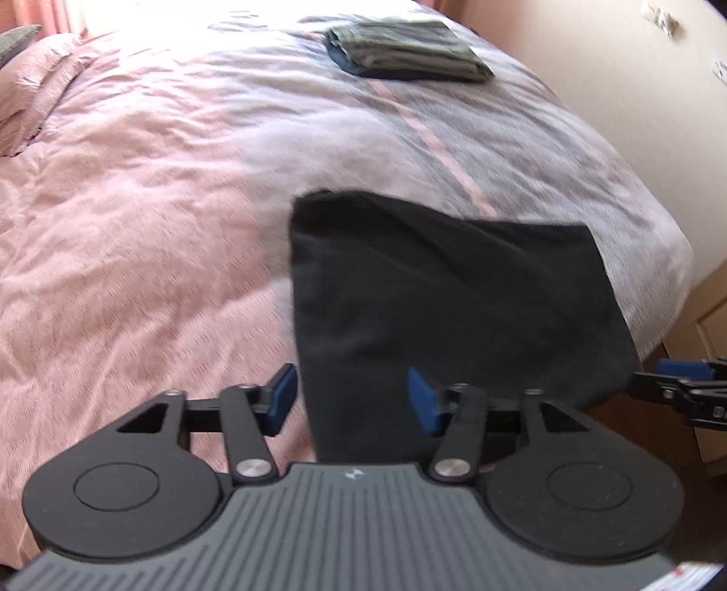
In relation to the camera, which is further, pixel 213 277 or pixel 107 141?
pixel 107 141

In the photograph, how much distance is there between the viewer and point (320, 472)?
62 mm

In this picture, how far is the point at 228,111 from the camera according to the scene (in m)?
0.45

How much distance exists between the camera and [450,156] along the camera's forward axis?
43.7 cm

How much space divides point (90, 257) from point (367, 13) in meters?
1.04

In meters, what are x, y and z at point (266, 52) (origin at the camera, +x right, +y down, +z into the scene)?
(-0.189, -0.528, 0.587)

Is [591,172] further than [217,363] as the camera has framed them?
Yes

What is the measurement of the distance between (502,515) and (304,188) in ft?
1.15

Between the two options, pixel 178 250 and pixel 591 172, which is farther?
pixel 591 172

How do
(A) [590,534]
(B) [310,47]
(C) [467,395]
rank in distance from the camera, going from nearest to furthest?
(A) [590,534] < (C) [467,395] < (B) [310,47]

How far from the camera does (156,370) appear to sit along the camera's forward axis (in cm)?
24.8

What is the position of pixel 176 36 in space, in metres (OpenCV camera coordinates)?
(-0.519, -0.759, 0.678)

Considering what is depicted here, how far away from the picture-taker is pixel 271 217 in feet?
1.08

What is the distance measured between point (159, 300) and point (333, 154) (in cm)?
26.0

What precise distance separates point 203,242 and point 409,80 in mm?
502

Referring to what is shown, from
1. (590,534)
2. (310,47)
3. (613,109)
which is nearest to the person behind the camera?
(590,534)

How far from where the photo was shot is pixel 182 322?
273 mm

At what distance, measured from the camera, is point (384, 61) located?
53.5 cm

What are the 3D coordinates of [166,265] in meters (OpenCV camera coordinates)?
(-0.182, -0.029, 0.295)

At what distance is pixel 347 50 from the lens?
541 mm

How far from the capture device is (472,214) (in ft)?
1.24

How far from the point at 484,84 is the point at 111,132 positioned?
72.5 centimetres

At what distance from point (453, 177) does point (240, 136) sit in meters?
0.29
